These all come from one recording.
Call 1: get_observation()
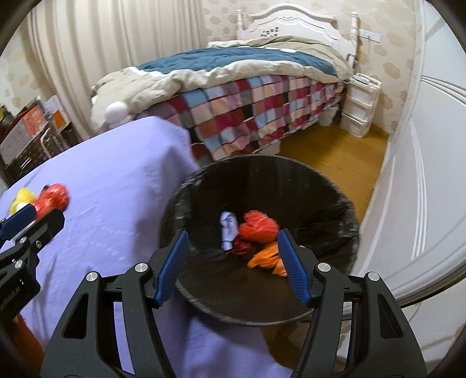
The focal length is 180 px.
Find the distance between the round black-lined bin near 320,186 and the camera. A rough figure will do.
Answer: 27cm.
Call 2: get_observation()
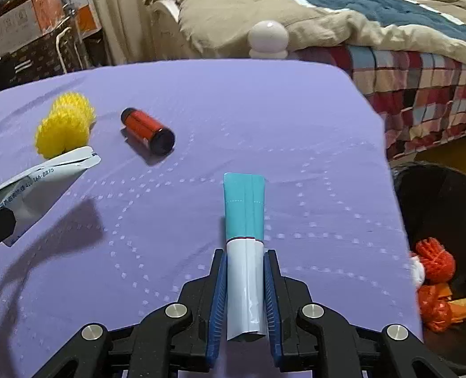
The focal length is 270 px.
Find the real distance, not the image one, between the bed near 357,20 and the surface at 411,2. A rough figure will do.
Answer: 118cm.
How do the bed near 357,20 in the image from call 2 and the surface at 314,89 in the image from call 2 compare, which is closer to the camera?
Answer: The surface at 314,89 in the image from call 2.
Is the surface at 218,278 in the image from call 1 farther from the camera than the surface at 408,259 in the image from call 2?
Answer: Yes.
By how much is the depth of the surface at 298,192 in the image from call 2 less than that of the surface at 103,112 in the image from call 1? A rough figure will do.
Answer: 21cm.
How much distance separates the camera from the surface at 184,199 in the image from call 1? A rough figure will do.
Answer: 27cm.
